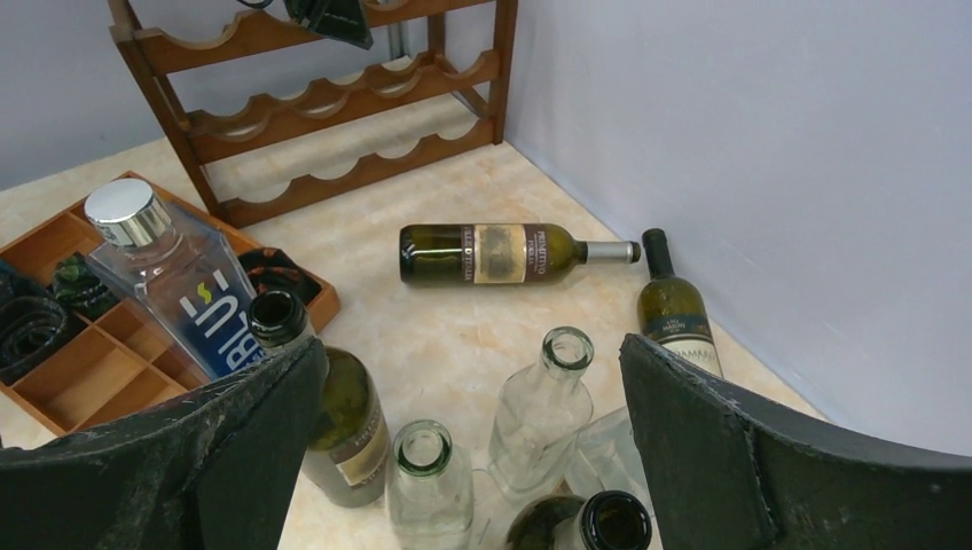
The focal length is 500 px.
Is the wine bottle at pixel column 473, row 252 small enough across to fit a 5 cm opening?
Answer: Nope
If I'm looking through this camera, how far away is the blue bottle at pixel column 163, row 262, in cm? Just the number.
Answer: 28
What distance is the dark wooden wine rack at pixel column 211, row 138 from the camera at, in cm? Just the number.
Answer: 55
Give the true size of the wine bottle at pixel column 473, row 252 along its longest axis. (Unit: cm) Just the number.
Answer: 29
